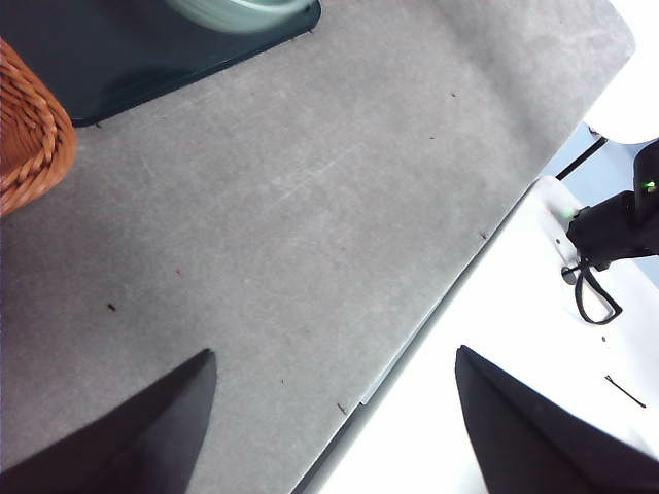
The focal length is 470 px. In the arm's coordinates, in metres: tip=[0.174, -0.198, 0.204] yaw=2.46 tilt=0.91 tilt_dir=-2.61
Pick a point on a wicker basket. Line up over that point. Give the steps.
Wicker basket: pixel (37, 134)
Going straight down, the gripper lands at: (210, 432)
Gap right in the picture ≈ -0.112 m
Gap up in the picture ≈ 0.127 m
Picture right, in the arm's axes = (cos(yaw), sin(yaw)) = (cos(2.46), sin(2.46)) = (-0.777, 0.630)
Picture up, in the arm's axes = (-sin(yaw), cos(yaw)) = (-0.630, -0.777)
Move = gap right * picture right + gap up * picture up = -0.112 * (-0.777, 0.630) + 0.127 * (-0.630, -0.777) = (0.007, -0.169) m
Target = tip + move = (0.174, -0.198) + (0.007, -0.169) = (0.181, -0.367) m
Distance to move = sqrt(0.007^2 + (-0.169)^2) = 0.169 m
Already lined up (within 0.02 m)? 0.169 >= 0.02, so no
